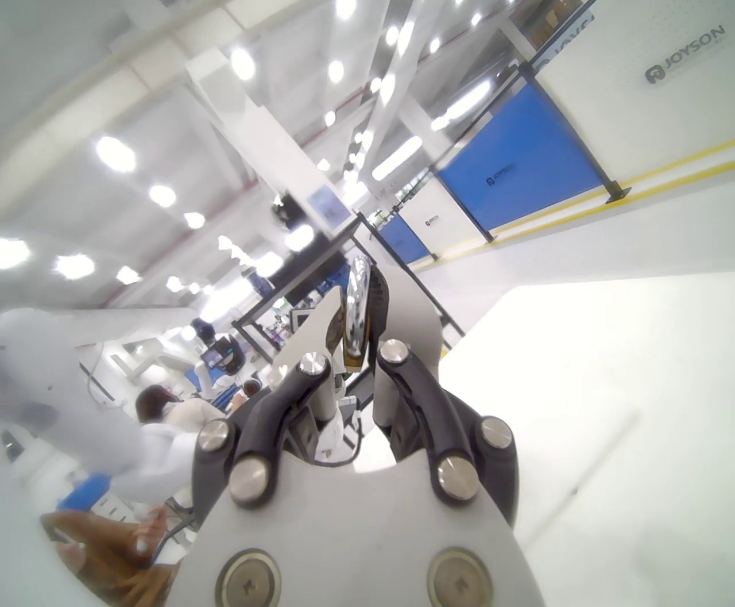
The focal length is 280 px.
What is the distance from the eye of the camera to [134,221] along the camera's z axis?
398.4cm

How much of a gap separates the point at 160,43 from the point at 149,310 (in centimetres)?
464.7

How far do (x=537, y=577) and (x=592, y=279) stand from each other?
1.77 m

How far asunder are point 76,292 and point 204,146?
3.08 meters

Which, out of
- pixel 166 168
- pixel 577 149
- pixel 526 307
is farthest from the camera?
pixel 166 168

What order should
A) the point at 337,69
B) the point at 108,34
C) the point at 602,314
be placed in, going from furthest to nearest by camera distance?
the point at 337,69 > the point at 108,34 > the point at 602,314

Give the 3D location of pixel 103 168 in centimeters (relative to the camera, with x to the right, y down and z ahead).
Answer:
(-297.9, -146.4, 302.0)

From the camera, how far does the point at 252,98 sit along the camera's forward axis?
3599 mm

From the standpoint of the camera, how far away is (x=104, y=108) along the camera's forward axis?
2.31 m

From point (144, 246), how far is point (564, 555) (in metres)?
5.83

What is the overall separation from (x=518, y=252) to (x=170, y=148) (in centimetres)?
429.6

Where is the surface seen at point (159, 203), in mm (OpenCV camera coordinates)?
(-3009, -1372, 4030)

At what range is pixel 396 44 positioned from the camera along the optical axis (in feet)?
14.31

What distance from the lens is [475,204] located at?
3.24 metres

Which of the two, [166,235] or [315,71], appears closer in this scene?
[315,71]

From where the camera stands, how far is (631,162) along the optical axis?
1769 millimetres

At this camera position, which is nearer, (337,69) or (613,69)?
(613,69)

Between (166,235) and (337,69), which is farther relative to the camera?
(166,235)

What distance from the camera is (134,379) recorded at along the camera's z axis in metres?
4.75

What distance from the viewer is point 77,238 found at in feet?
11.42

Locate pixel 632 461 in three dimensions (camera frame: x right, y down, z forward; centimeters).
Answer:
(27.5, 16.7, 25.6)

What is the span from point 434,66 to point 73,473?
8215 millimetres

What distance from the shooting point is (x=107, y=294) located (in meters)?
4.71
